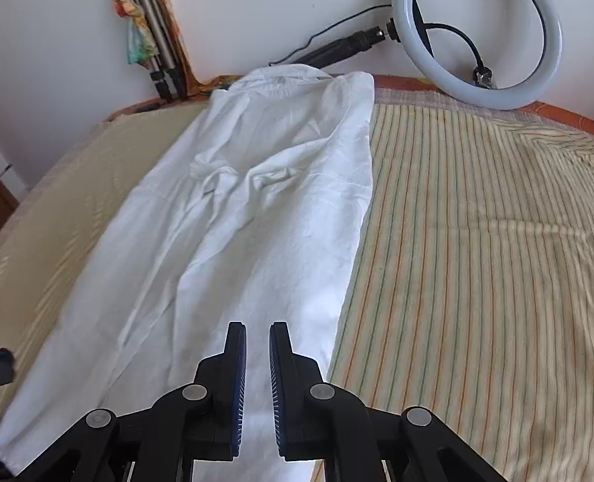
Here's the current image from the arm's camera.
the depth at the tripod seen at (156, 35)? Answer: ~43.2 cm
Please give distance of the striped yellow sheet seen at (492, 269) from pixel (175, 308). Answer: ~23.8 cm
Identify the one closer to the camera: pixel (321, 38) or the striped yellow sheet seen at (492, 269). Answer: The striped yellow sheet seen at (492, 269)
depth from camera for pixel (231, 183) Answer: ~28.3 cm
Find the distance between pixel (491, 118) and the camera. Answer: ~32.2 cm
